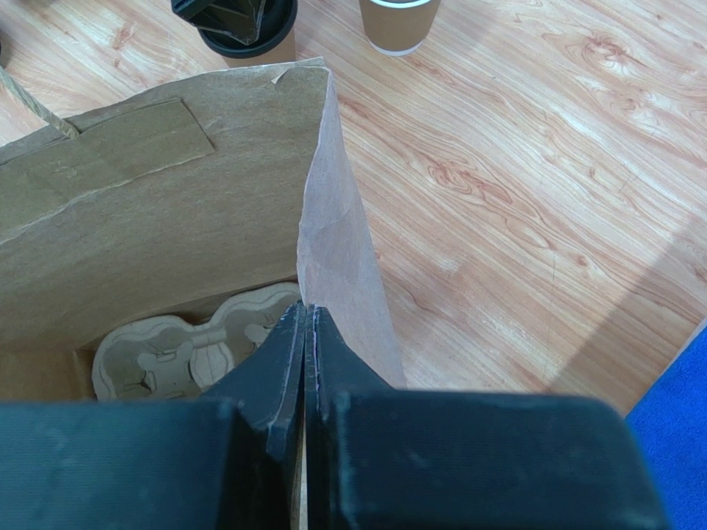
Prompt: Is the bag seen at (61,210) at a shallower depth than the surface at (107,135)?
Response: no

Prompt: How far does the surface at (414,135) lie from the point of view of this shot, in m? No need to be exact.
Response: 0.47m

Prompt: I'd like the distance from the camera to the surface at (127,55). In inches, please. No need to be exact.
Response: 19in

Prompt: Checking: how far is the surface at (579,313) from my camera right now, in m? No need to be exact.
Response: 0.44m

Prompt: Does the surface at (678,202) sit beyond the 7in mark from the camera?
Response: yes

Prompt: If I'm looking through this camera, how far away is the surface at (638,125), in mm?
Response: 466mm

